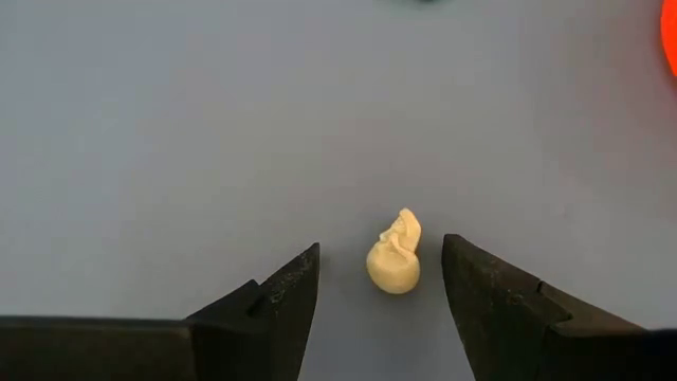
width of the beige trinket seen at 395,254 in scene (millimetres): 14
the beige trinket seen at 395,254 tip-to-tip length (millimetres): 21
